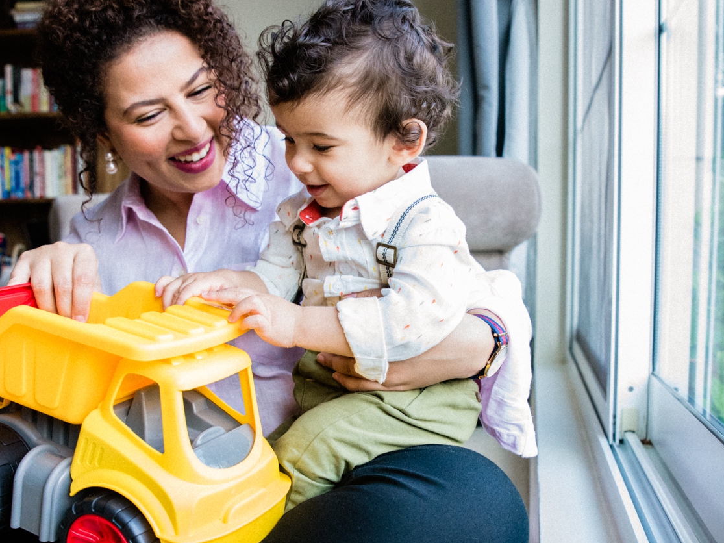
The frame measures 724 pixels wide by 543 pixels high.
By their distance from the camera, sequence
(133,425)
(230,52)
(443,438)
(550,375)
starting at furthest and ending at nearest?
(550,375) → (230,52) → (443,438) → (133,425)

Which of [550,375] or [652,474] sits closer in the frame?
[652,474]

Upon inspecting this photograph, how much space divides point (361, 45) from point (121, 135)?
36 cm

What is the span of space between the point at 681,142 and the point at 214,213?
714 mm

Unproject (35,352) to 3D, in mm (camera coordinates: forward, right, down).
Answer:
(754, -315, 79)

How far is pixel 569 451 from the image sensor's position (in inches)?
52.9

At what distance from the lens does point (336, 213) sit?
37.7 inches

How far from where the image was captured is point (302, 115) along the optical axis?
0.88 meters

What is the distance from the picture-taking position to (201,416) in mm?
789

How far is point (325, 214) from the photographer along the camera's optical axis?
970 millimetres

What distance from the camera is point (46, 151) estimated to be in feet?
12.6

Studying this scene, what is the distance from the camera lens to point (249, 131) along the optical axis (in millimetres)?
1149

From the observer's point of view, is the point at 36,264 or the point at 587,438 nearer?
the point at 36,264

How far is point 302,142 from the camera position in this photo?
2.96ft

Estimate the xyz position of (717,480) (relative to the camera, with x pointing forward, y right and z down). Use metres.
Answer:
(0.80, 0.38, 0.22)

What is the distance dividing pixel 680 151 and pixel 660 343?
0.30 m

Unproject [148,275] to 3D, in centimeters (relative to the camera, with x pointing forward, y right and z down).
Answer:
(116, -32, 1)

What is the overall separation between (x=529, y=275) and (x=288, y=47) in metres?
1.66

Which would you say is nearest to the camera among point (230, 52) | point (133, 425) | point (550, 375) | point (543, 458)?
point (133, 425)

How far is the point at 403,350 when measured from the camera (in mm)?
819

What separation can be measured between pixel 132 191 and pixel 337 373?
50cm

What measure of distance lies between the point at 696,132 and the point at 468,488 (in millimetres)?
653

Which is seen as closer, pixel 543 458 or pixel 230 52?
pixel 230 52
